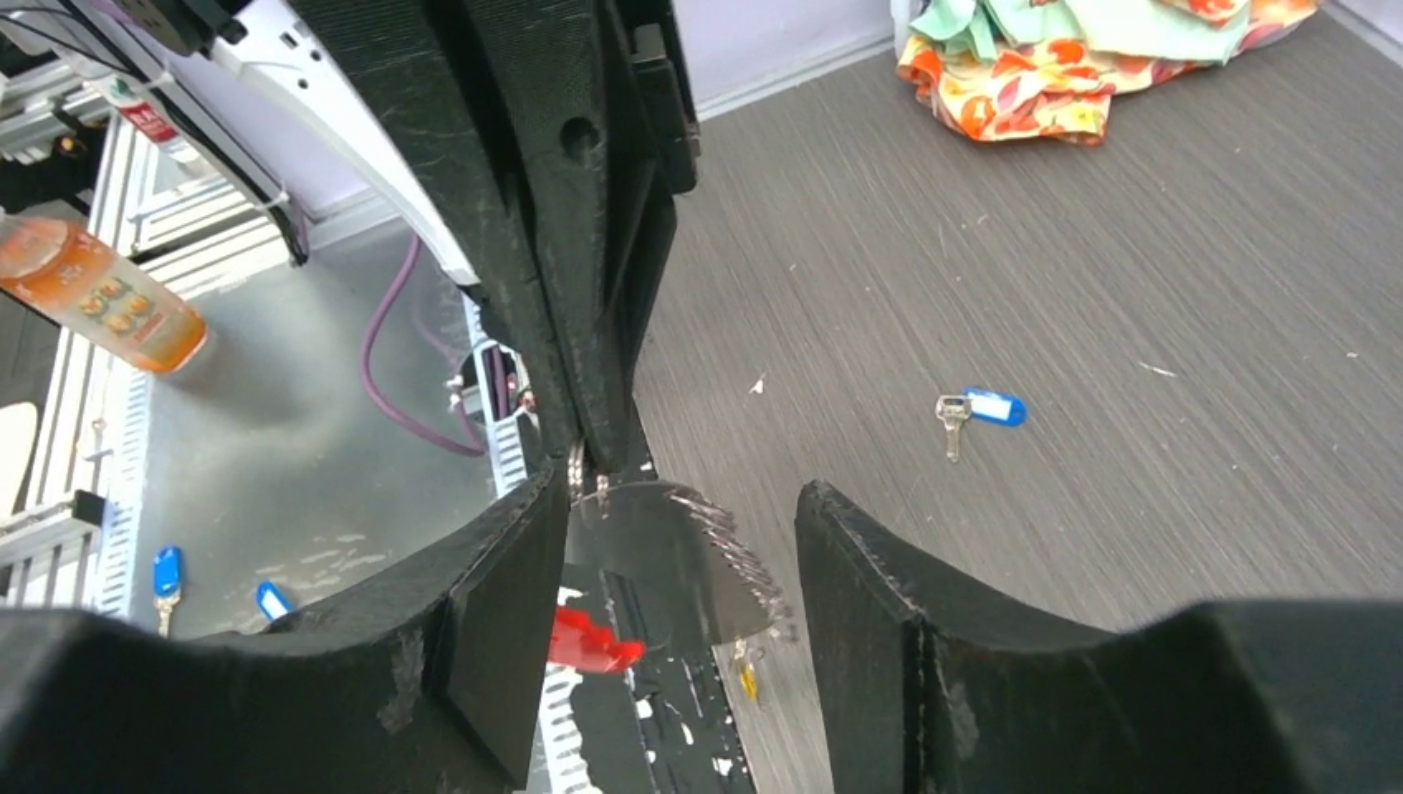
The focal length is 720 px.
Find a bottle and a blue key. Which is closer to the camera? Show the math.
Bottle: at (65, 273), depth ≈ 60.1 cm
Blue key: at (996, 406), depth ≈ 52.5 cm
Depths: 52.5 < 60.1
Closer to the camera: blue key
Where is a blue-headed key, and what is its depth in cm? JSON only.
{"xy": [167, 569], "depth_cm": 60.1}
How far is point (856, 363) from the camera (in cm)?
57.0
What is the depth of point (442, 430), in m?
0.620
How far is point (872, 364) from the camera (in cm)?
56.6
